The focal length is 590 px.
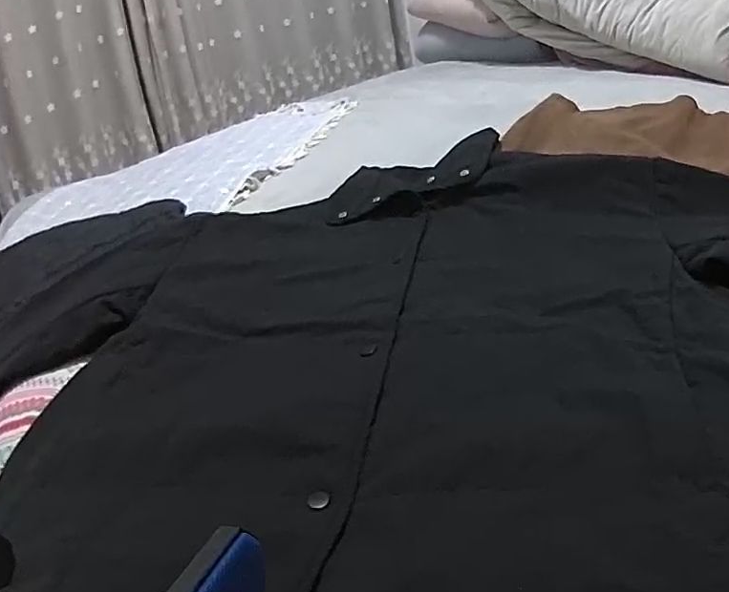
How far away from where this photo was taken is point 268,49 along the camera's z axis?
255.3 cm

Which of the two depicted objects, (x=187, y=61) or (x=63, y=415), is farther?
(x=187, y=61)

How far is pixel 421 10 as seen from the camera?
1937 millimetres

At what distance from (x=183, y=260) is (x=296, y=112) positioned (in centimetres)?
98.2

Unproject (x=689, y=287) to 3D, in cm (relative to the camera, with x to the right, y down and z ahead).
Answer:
(26.9, -1.1, 43.8)

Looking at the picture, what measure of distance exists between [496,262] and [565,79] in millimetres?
1029

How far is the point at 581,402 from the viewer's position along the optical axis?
0.363 meters

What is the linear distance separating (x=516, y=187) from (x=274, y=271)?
0.283 meters

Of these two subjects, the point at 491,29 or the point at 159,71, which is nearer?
the point at 491,29

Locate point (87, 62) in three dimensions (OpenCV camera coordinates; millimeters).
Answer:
(-1222, -981, 2158)

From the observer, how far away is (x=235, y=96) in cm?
254.8

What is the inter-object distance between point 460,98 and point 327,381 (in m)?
1.032

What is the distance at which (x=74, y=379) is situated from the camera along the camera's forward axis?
514mm

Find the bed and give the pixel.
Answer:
[416,91]

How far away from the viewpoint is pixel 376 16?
2.747 meters

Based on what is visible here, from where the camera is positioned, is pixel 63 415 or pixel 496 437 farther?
pixel 63 415

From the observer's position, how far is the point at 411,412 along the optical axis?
0.391 m

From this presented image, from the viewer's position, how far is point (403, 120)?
1.205 m
